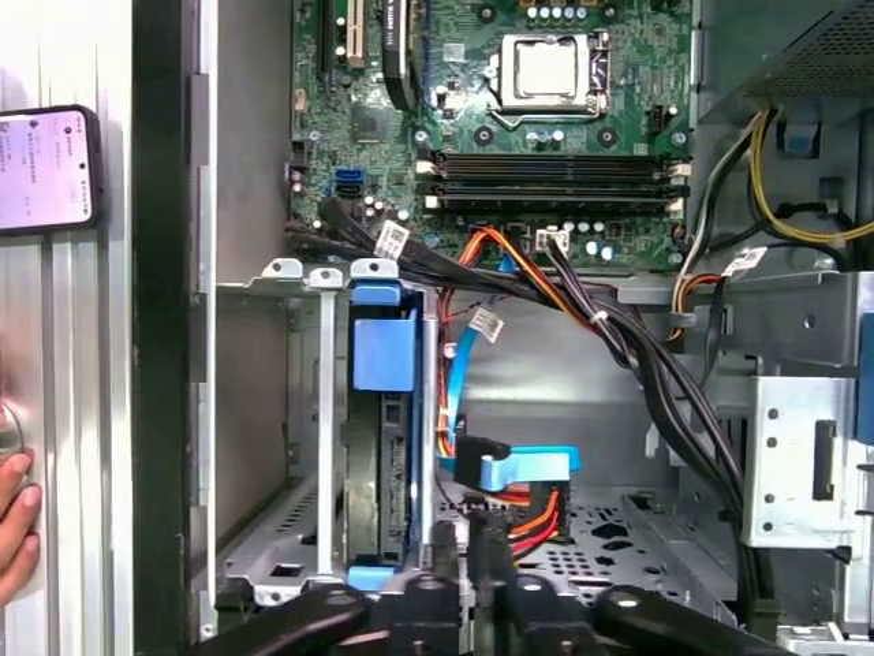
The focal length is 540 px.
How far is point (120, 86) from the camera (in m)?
0.358
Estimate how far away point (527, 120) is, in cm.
33.0
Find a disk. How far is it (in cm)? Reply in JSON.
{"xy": [383, 451], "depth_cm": 20.5}
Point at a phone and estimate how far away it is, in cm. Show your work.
Location: (48, 172)
Edge pixels: (51, 107), (51, 230)
Span in the image = 230 - 107 = 123 px
Real span: about 7.9 cm
Depth = focal length * real span / span in the image = 540 * 7.9 / 123 = 34.7 cm
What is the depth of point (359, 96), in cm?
33.5
